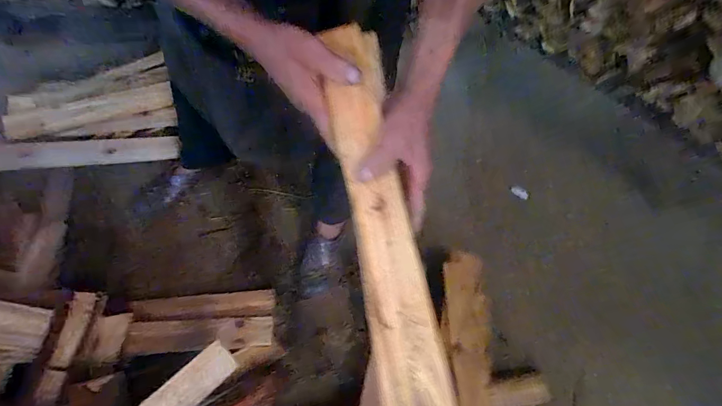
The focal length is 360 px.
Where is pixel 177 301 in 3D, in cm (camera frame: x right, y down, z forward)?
(-33.9, 18.2, 67.0)

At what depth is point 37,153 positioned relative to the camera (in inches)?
33.26

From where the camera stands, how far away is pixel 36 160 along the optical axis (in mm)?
835

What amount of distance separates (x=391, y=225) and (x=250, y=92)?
24.08 inches

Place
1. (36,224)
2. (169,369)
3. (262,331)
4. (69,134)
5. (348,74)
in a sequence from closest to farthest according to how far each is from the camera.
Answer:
1. (348,74)
2. (169,369)
3. (262,331)
4. (36,224)
5. (69,134)

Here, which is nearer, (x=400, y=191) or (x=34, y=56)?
(x=400, y=191)

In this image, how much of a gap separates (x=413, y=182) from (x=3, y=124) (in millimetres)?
1038

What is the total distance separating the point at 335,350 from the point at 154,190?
55.2 cm

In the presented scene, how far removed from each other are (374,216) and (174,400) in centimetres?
38.6

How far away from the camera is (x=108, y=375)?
0.52m

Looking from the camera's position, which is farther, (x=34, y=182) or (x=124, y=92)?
(x=124, y=92)

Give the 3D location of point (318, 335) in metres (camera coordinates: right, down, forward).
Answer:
(-0.080, 0.253, 0.693)

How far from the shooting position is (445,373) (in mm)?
376

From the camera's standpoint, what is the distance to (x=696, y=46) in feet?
0.67

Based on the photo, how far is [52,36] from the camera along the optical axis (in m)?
0.93

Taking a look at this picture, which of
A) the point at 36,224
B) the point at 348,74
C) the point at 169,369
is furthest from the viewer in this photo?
the point at 36,224

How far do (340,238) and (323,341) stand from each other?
0.673 feet

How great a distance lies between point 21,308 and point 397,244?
582 mm

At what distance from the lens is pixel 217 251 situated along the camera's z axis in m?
0.79

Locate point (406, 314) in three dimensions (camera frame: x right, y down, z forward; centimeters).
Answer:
(4.7, 11.4, 37.1)

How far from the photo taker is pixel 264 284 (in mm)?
746

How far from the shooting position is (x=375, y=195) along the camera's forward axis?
14.63 inches

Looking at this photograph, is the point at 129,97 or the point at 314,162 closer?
the point at 314,162
